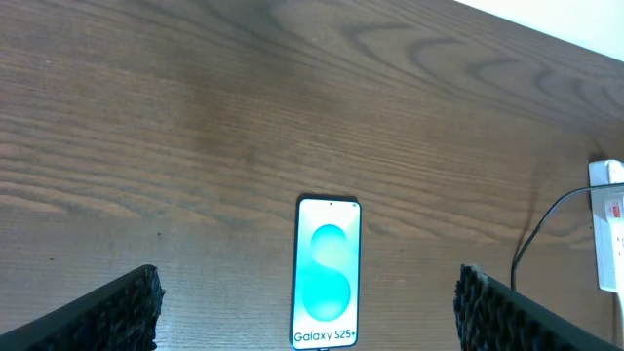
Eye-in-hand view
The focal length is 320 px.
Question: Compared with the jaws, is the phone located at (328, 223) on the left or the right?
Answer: right

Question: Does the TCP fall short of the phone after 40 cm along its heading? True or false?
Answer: false

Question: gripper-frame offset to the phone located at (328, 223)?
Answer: 1.5 cm to the right / 12.9 cm down / 21.9 cm forward

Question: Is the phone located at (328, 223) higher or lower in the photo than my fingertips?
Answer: higher

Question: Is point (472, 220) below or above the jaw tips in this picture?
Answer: above

